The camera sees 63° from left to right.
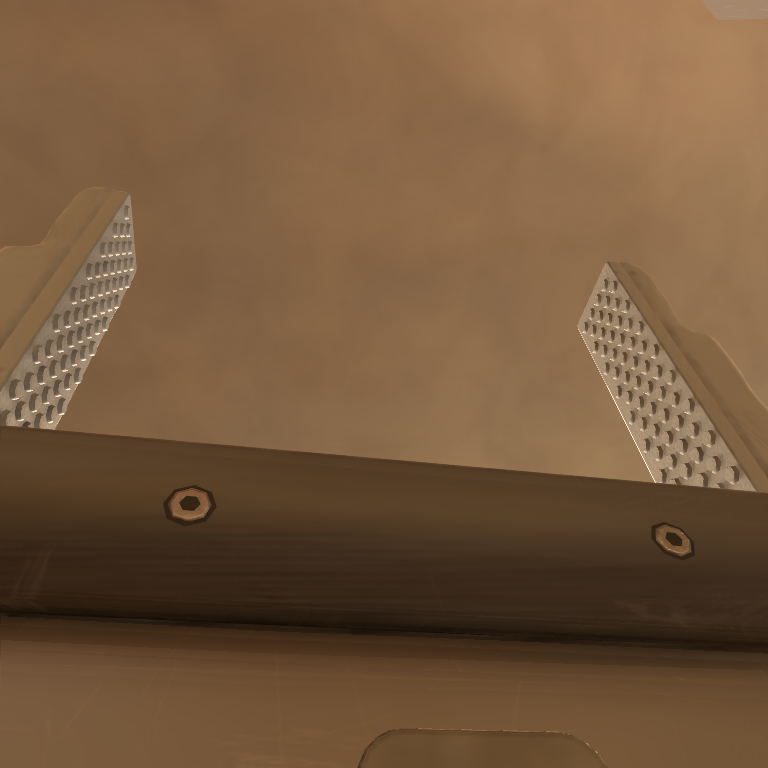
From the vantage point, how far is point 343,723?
0.046 metres

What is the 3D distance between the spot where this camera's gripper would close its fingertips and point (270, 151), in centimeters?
211.8

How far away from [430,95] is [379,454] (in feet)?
4.577

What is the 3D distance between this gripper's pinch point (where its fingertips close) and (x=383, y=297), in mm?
2240

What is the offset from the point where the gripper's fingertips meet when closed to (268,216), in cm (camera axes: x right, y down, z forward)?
(-40.2, -55.7, 202.2)

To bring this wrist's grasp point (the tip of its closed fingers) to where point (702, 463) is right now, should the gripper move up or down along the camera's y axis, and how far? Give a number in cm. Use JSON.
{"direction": "down", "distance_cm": 4.3}

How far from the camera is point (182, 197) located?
6.869 ft

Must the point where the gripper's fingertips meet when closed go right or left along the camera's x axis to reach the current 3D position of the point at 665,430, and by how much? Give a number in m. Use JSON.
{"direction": "right", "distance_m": 0.057}

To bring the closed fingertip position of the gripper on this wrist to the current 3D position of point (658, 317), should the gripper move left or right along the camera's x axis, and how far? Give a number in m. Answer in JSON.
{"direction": "right", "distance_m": 0.061}

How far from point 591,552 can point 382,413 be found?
8.207 feet

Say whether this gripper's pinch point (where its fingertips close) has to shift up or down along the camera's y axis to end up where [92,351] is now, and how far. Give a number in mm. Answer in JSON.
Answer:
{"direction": "down", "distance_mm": 23}

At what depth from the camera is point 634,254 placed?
2.509 meters

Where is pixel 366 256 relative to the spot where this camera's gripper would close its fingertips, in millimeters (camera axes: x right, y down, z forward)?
(-62, -442, 2146)

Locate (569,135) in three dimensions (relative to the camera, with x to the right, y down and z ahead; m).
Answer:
(0.678, -0.908, 2.271)

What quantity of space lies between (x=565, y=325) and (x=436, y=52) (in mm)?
1152

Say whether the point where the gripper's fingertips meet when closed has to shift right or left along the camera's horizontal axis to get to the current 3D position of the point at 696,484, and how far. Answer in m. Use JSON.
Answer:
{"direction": "right", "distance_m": 0.057}

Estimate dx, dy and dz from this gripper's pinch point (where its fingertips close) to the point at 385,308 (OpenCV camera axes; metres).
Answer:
(0.008, -0.261, 2.239)

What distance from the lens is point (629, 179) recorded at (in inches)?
93.76

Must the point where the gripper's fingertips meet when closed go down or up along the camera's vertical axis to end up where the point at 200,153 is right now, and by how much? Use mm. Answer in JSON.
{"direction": "up", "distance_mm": 733}

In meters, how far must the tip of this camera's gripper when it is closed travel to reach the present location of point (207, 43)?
2.135
